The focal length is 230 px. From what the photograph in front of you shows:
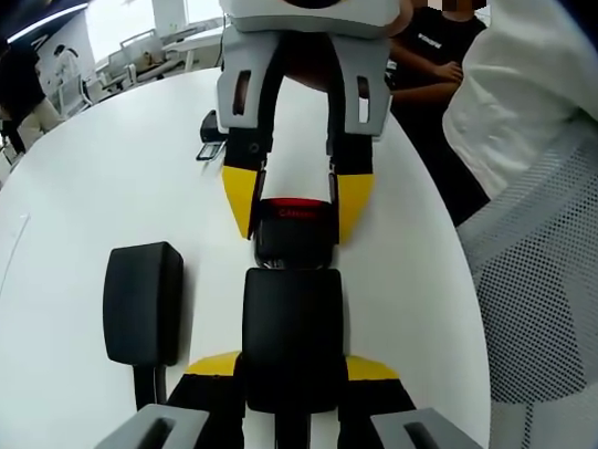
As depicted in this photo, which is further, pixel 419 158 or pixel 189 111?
pixel 189 111

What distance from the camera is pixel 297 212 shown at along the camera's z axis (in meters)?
0.141

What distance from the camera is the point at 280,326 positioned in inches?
3.89

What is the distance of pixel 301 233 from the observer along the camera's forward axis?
137 mm

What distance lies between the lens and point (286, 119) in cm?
27.0

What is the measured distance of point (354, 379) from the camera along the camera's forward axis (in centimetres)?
7.7

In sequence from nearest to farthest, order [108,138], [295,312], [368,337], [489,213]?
[295,312] → [368,337] → [489,213] → [108,138]

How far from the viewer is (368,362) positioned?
0.089m

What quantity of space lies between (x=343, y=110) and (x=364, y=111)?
1.3cm

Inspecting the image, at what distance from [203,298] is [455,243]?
0.203m

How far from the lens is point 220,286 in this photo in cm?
13.9

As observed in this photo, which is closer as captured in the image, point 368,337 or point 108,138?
point 368,337

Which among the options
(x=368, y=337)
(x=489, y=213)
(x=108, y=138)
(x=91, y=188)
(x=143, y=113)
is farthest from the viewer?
(x=143, y=113)

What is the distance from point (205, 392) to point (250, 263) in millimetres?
94

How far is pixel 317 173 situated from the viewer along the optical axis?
0.687 ft

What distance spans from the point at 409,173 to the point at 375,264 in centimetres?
12.2

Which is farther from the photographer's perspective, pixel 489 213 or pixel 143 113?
pixel 143 113

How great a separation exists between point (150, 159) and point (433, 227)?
0.295 m

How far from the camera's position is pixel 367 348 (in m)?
0.120

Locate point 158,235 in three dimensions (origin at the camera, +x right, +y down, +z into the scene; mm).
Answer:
(-109, 6, 160)

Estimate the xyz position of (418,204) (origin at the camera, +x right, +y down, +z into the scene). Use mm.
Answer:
(109, -20, 196)

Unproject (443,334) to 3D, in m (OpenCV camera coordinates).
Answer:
(0.100, 0.072, 0.125)

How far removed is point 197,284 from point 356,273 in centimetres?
10.5
